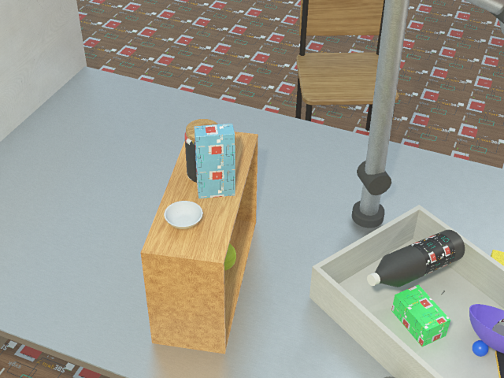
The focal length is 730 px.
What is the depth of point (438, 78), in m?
4.29
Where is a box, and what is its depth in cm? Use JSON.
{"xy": [215, 160], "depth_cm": 169.1}
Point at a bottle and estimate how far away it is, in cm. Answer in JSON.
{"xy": [418, 259], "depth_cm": 185.7}
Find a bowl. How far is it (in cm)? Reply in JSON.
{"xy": [183, 214], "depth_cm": 171.3}
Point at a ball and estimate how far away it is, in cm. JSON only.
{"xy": [479, 348], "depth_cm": 179.1}
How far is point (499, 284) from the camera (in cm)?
190.8
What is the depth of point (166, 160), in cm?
239.5
